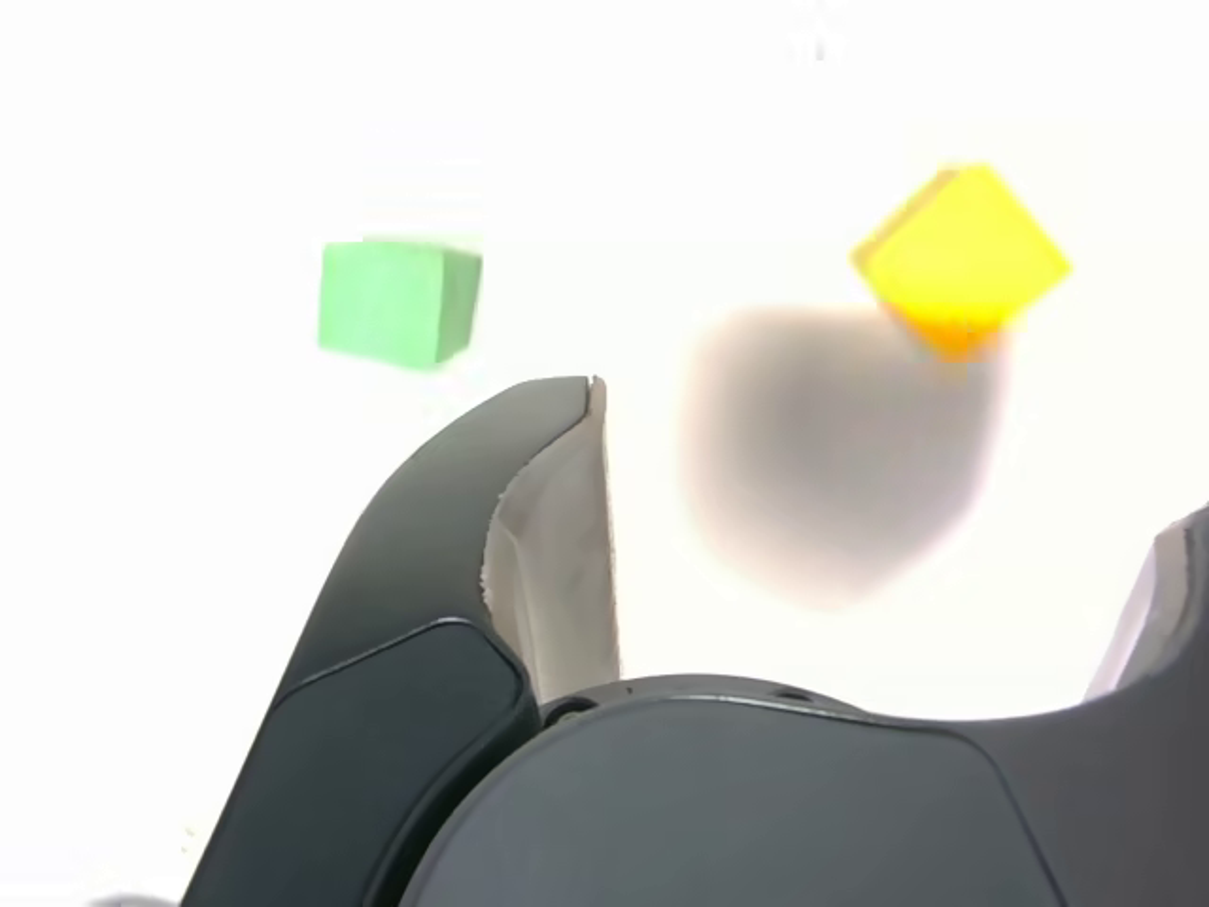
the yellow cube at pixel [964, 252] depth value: 21 cm
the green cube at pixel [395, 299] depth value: 22 cm
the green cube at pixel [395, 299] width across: 5 cm
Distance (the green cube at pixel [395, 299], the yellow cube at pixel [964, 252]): 17 cm
